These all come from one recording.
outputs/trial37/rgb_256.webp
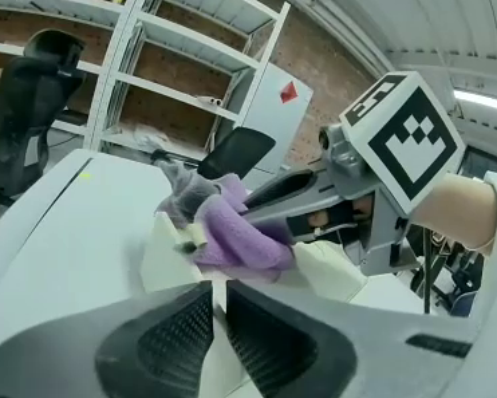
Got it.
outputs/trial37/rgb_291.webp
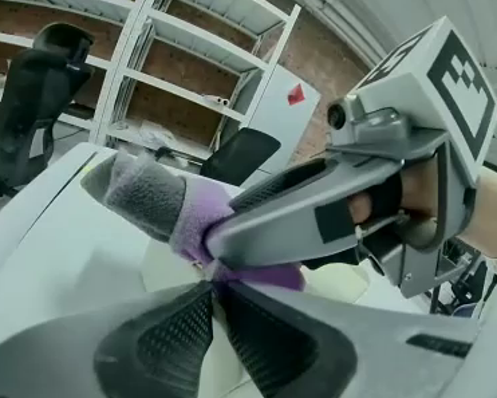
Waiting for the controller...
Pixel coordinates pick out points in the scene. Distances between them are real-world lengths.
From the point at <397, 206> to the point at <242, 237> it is 4 in.
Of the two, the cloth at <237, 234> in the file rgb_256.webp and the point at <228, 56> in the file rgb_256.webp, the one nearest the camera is the cloth at <237, 234> in the file rgb_256.webp.
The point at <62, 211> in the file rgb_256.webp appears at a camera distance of 8 in.
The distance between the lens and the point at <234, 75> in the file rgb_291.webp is 73 in.
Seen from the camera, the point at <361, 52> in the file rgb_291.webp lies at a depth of 83 in.
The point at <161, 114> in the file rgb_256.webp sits 70 in from the camera.
